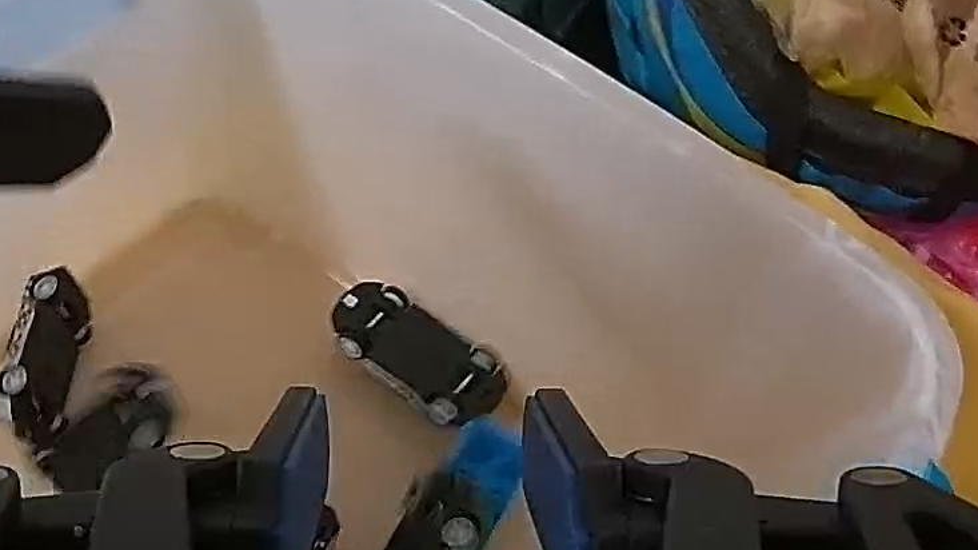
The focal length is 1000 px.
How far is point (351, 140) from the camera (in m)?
0.326
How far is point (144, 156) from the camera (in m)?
0.343
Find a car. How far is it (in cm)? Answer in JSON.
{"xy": [411, 351], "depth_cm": 33.0}
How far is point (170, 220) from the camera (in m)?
0.372
